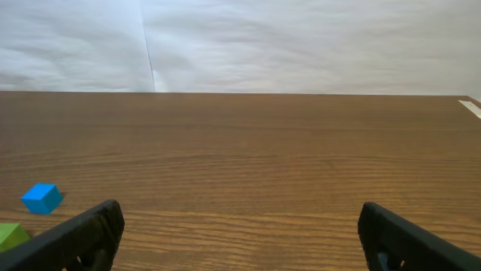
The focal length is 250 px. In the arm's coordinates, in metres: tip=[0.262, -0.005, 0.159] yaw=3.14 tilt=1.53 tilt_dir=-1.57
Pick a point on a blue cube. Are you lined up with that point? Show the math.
Blue cube: at (42, 199)
Going straight down, the gripper lands: below the picture
Offset right in the picture ≈ -0.245 m
Offset up in the picture ≈ 0.146 m
Picture right, in the arm's axes = (cos(yaw), sin(yaw)) = (cos(3.14), sin(3.14)) = (-1.000, 0.002)
Picture up, in the arm's axes = (-sin(yaw), cos(yaw)) = (-0.002, -1.000)
Move = offset right × picture right + offset up × picture up = -0.245 × (-1.000, 0.002) + 0.146 × (-0.002, -1.000) = (0.245, -0.146) m
New position = tip + move = (0.262, -0.005) + (0.245, -0.146) = (0.507, -0.151) m
Distance to move = √(0.245² + (-0.146)²) = 0.285 m
Lined up (within 0.02 m)? 0.285 ≥ 0.02, so no
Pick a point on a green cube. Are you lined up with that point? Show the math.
Green cube: at (13, 235)
Going straight down, the gripper lands: below the picture
Offset right in the picture ≈ -0.241 m
Offset up in the picture ≈ 0.097 m
Picture right, in the arm's axes = (cos(yaw), sin(yaw)) = (cos(3.14), sin(3.14)) = (-1.000, 0.002)
Picture up, in the arm's axes = (-sin(yaw), cos(yaw)) = (-0.002, -1.000)
Move = offset right × picture right + offset up × picture up = -0.241 × (-1.000, 0.002) + 0.097 × (-0.002, -1.000) = (0.241, -0.097) m
New position = tip + move = (0.262, -0.005) + (0.241, -0.097) = (0.503, -0.102) m
Distance to move = √(0.241² + (-0.097)²) = 0.260 m
Lined up (within 0.02 m)? 0.260 ≥ 0.02, so no
